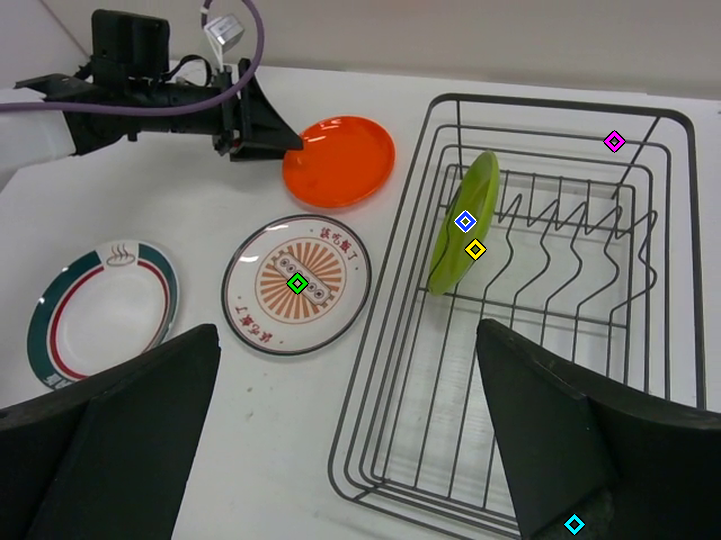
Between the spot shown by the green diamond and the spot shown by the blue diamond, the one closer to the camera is the spot shown by the blue diamond.
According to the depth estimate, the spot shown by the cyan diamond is 3in from the camera.
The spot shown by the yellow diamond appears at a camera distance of 15in.
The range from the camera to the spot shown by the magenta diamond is 21in.
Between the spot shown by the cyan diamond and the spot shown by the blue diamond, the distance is 14in.
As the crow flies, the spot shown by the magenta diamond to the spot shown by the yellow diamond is 12in.
